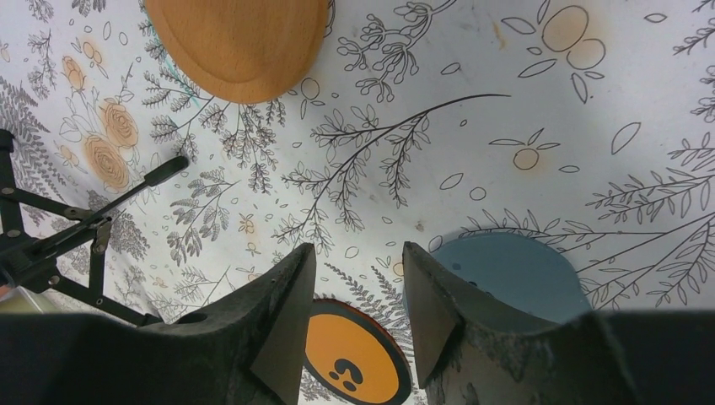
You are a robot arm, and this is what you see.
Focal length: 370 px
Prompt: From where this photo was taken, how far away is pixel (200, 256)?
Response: 248 millimetres.

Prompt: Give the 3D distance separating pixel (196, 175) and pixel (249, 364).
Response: 169 millimetres.

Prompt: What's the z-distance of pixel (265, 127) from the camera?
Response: 173 millimetres.

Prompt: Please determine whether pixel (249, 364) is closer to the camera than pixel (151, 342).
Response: No.

